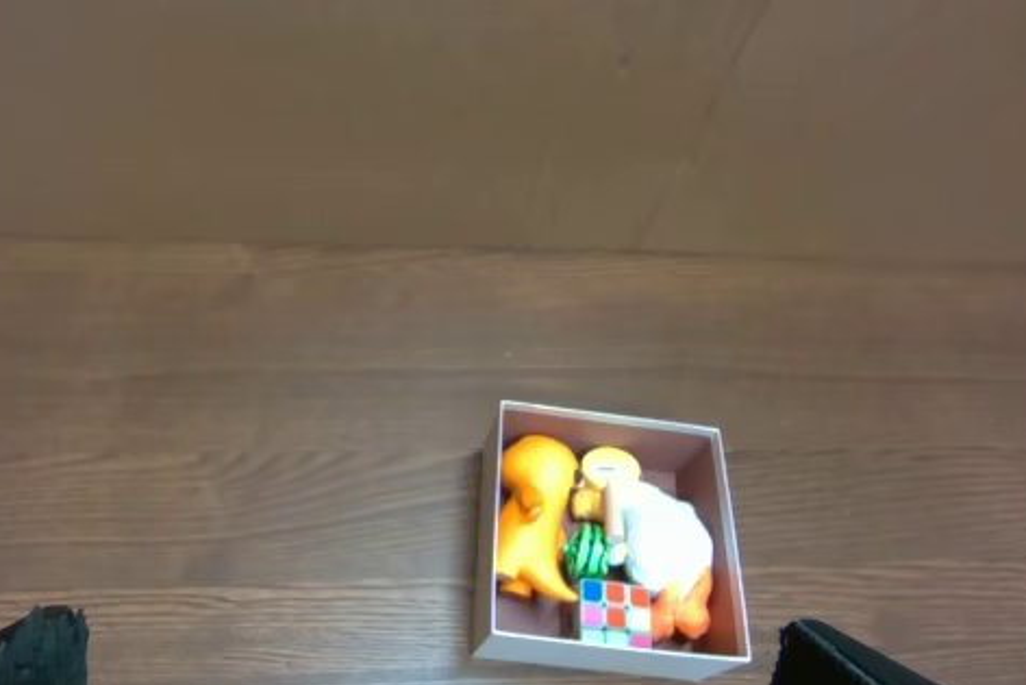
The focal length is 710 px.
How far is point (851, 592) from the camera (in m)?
0.637
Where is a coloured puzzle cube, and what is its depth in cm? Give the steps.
Position in the image: (614, 601)
Edge pixels: (577, 611), (650, 616)
Span in the image = sqrt((650 - 577)**2 + (616 - 611)**2) = 73 px
Actual span ~ 5.9 cm
Depth = focal length * actual span / span in the image = 710 * 5.9 / 73 = 57.4 cm
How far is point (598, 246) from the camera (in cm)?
81.1
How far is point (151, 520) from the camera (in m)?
0.600
